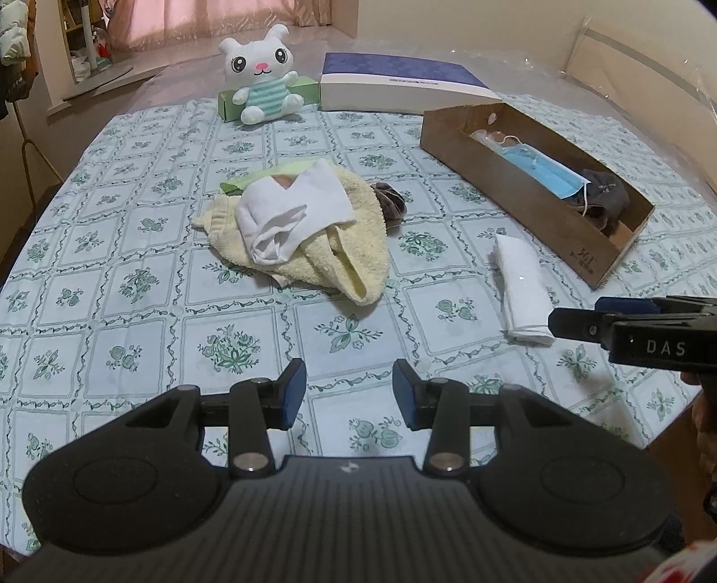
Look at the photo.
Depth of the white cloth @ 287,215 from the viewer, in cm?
Its depth is about 28.8 cm.
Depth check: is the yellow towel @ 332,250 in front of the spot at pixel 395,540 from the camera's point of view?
Nope
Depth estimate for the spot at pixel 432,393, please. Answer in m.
0.101 m from the camera.
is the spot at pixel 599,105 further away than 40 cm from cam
Yep
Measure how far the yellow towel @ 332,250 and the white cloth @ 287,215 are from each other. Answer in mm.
About 52 mm.
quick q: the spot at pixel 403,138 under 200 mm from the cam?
Nope
